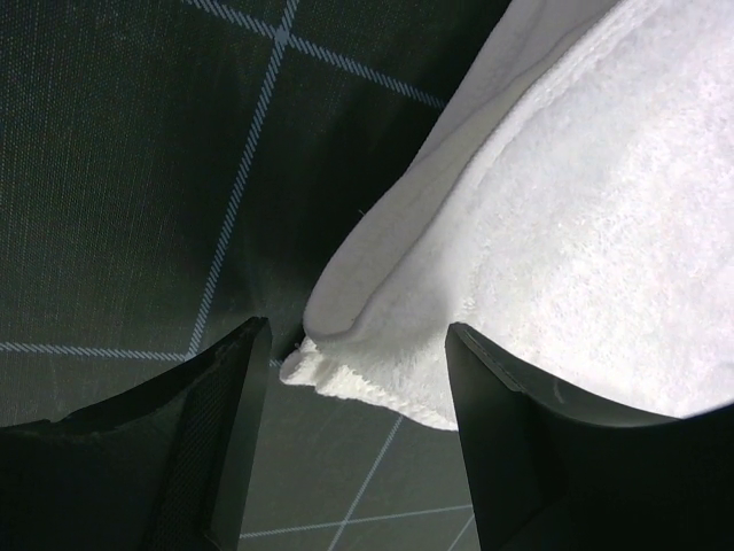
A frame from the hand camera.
What's the distance from my viewpoint to pixel x=189, y=383? I need it in centimetres.
9 cm
From this vantage point, how far off is pixel x=373, y=342? I need it in centimetres.
14 cm
Estimate, in the real 3D scene, the distance from pixel x=373, y=342 to pixel x=326, y=253. I need it in centimetres.
4 cm
What's nearer the camera in this picture, pixel x=304, y=393 or pixel x=533, y=26?
Pixel x=533, y=26
